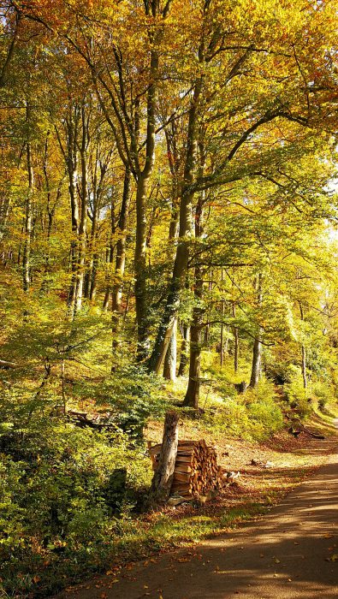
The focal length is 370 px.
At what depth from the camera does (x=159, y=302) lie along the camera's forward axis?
1084 centimetres

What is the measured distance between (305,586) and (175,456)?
11.9ft

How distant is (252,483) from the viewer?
900 cm

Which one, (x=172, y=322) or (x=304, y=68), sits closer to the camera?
(x=304, y=68)

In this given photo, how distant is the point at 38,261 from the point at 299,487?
1332cm

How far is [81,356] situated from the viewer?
7848 millimetres

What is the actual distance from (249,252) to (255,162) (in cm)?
247

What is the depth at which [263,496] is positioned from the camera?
26.2 ft

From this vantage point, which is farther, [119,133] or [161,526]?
[119,133]

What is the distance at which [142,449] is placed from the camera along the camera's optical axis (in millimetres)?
8547

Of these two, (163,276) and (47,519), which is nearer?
(47,519)

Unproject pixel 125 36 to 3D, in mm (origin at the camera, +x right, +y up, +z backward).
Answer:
(-1121, 6759, -9508)

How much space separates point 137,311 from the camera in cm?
1109

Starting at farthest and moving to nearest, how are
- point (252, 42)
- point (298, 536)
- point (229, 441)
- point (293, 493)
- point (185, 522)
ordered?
point (229, 441), point (252, 42), point (293, 493), point (185, 522), point (298, 536)

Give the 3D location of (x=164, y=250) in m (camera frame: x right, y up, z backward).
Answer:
(-0.14, 1.56, -11.76)

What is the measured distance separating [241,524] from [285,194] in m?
7.86

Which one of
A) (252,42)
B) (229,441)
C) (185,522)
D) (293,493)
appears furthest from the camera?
(229,441)

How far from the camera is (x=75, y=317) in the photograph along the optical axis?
27.6 feet

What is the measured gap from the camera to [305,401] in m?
22.8

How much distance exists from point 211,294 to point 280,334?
9.37 feet

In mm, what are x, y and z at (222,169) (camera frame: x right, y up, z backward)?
(1504, 3641, -10328)

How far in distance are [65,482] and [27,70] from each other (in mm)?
13442

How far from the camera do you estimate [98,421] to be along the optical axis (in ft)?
29.1
